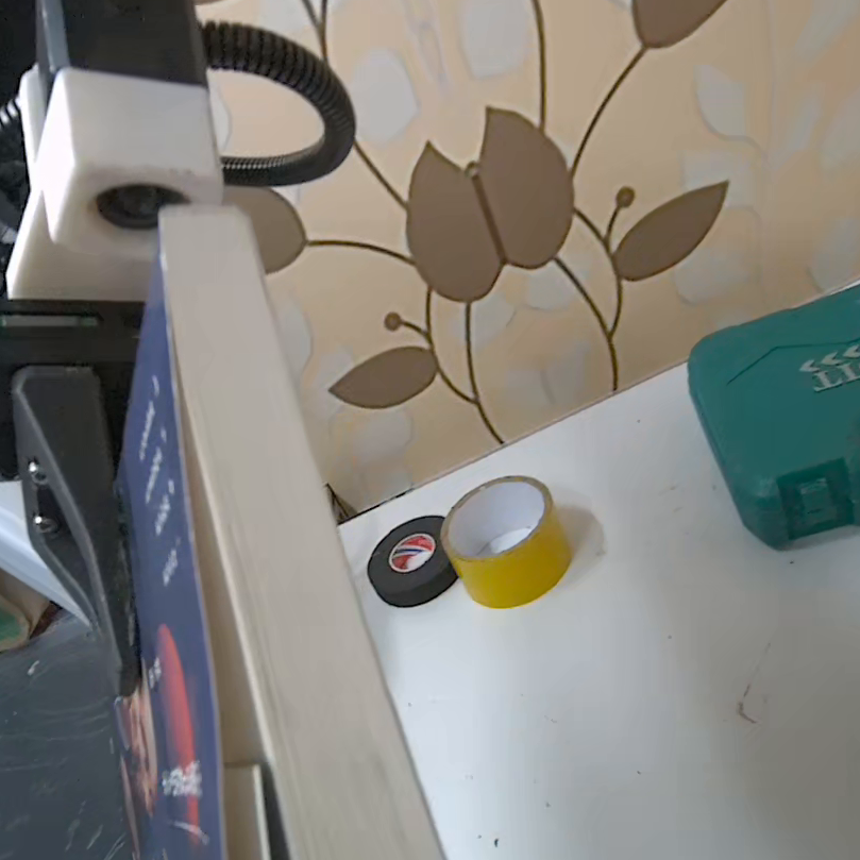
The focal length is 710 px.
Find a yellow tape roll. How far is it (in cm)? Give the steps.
Pixel: (502, 529)
Edge pixels: (484, 484), (528, 602)
Size in pixels = √((528 − 484)² + (602 − 484)²) = 126 px
Real size ≈ 10.2 cm
Depth = focal length × real size / size in pixels = 710 × 10.2 / 126 = 57.5 cm
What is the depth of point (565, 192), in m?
0.659
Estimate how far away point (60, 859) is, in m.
0.587
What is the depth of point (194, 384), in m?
0.114
